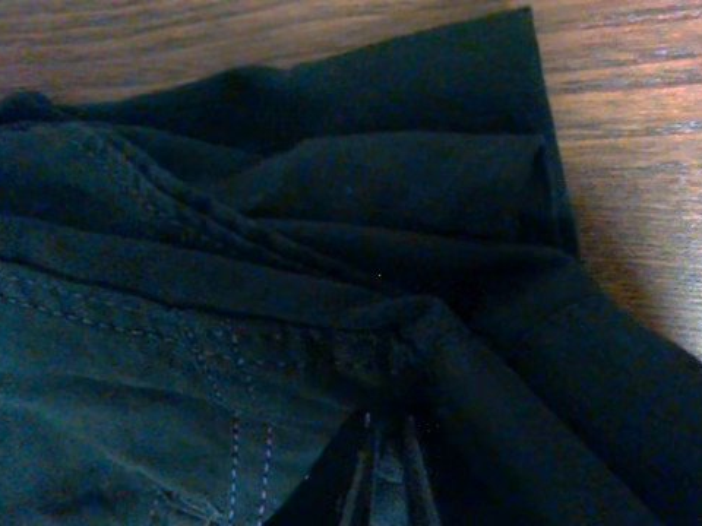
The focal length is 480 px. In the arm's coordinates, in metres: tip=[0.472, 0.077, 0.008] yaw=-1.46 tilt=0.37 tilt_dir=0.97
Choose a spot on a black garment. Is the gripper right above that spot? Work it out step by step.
Black garment: at (274, 326)
Where the gripper would land: (406, 402)
Error right in the image ≈ -0.030 m
Error up in the image ≈ 0.017 m
Image right, in the arm's axes = (cos(yaw), sin(yaw)) = (cos(-1.46), sin(-1.46)) = (0.111, -0.994)
Image up, in the arm's axes = (-sin(yaw), cos(yaw)) = (0.994, 0.111)
Move = error right × image right + error up × image up = -0.030 × (0.111, -0.994) + 0.017 × (0.994, 0.111) = (0.014, 0.032) m
New position = tip + move = (0.472, 0.077) + (0.014, 0.032) = (0.486, 0.109) m
Length of the move = √(0.014² + 0.032²) = 0.035 m
Lined up (within 0.02 m)? 0.035 ≥ 0.02, so no
